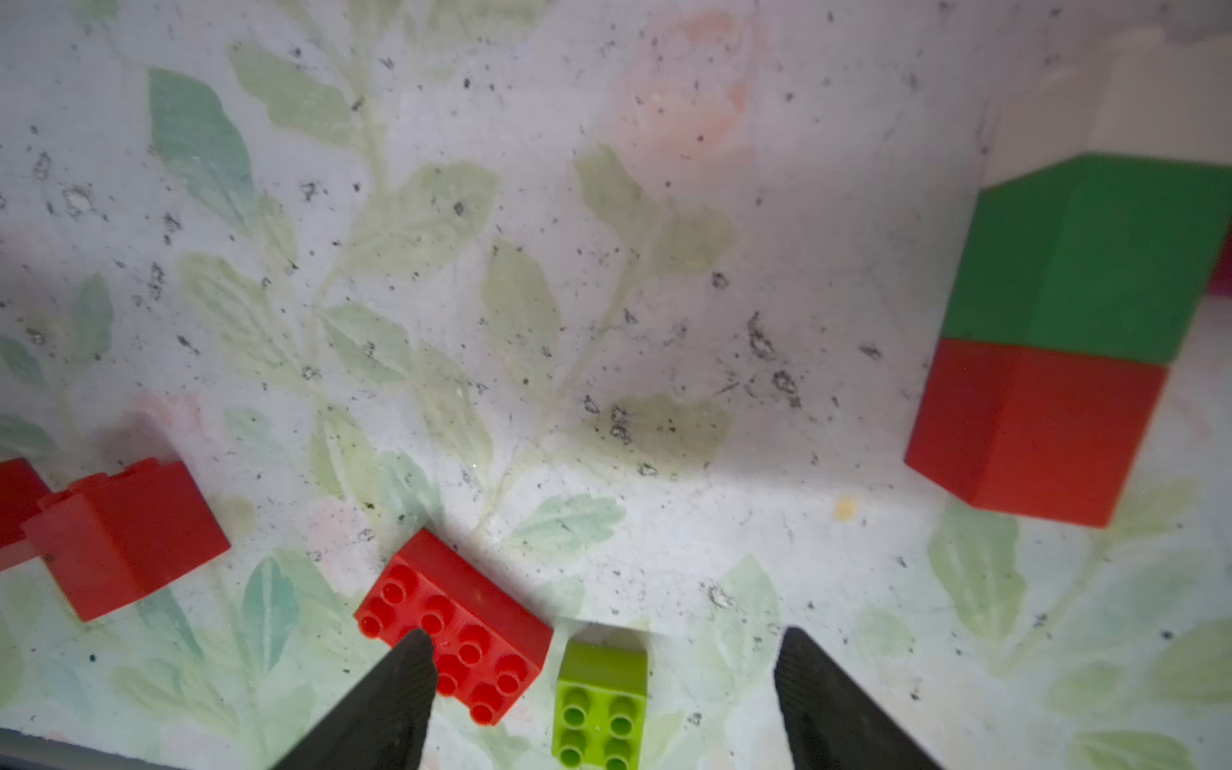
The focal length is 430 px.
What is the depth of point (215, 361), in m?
0.16
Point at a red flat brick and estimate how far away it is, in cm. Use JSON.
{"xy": [454, 620], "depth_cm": 15.0}
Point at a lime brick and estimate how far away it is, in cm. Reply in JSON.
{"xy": [604, 693], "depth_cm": 14.8}
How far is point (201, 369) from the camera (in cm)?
16.2
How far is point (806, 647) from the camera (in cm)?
8.3
